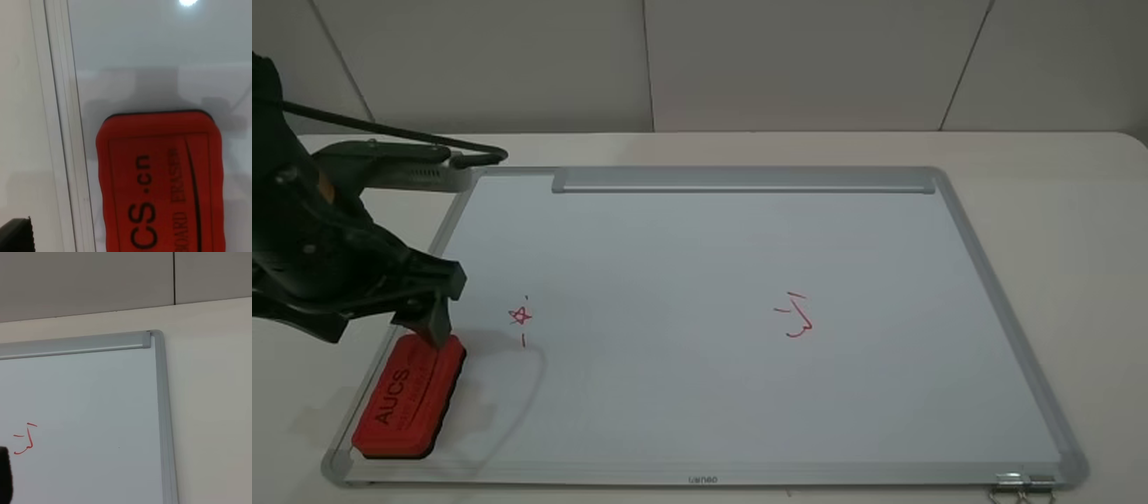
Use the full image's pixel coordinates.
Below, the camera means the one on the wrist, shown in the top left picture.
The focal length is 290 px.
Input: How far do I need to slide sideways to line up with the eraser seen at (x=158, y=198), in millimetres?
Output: right by 6 millimeters
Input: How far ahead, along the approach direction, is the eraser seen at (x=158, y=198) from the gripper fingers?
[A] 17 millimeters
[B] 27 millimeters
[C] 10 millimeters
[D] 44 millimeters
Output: [B]
